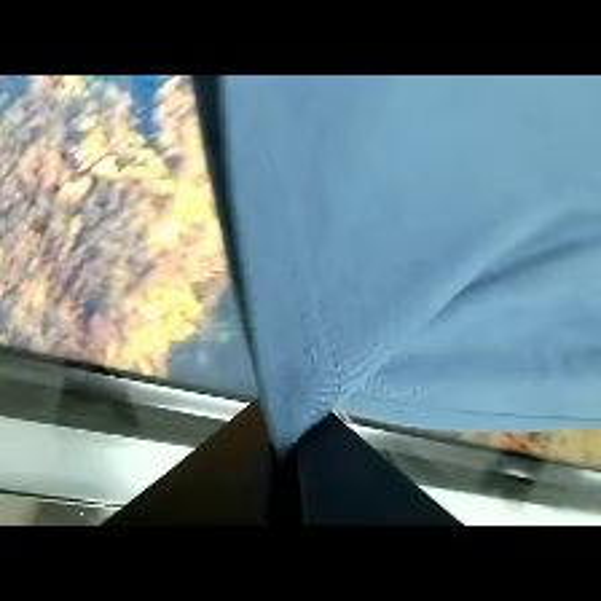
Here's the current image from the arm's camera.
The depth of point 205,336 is 0.34 m.
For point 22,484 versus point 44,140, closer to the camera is point 44,140.
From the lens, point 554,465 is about 0.45 m away.
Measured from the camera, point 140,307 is 0.32 m away.
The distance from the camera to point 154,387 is 0.34 m.
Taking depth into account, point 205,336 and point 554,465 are 0.27 m apart.
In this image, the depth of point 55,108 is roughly 0.28 m.
